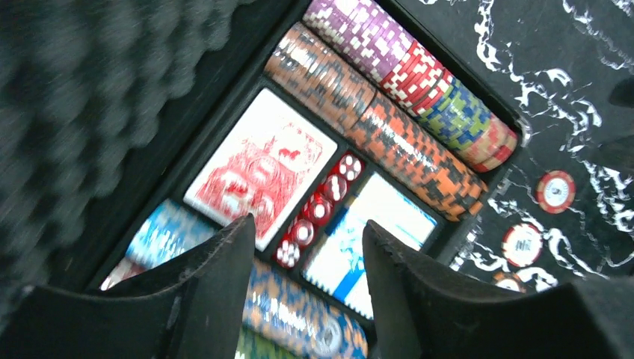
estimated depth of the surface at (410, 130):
21.7 centimetres.
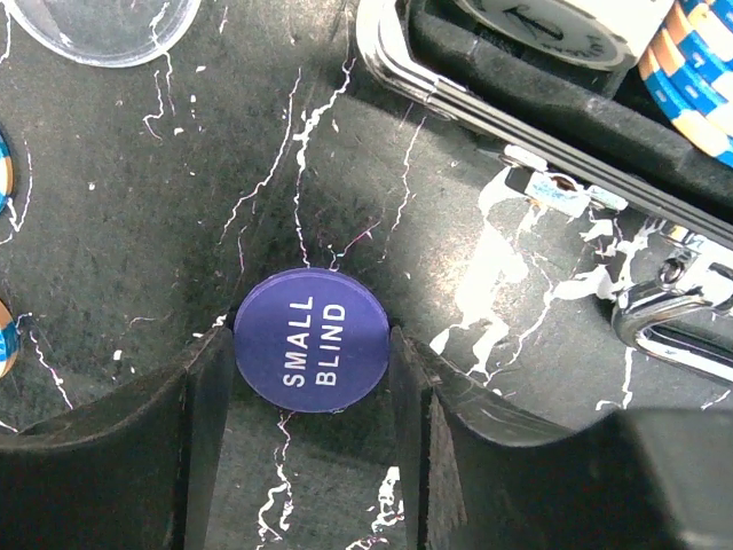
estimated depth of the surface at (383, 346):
14.4 centimetres.
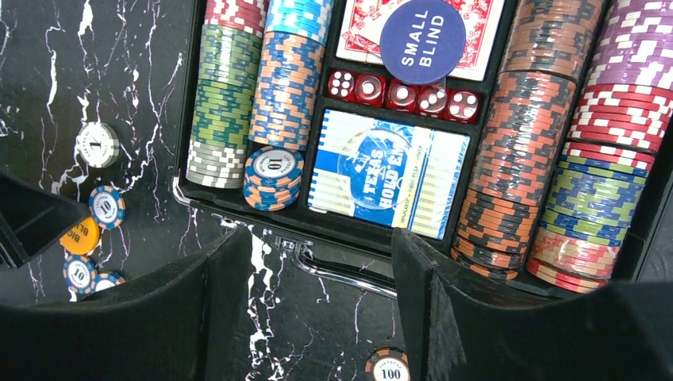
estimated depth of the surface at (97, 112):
30.3 centimetres.
